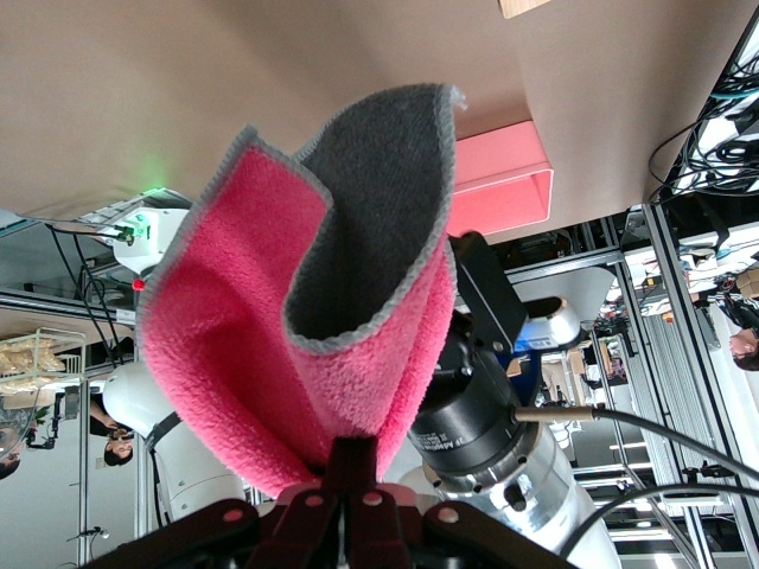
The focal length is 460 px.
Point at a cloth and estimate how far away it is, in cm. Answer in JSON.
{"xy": [293, 314], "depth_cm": 15.2}
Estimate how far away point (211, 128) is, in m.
0.684
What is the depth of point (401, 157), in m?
0.160
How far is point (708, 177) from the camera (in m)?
1.112
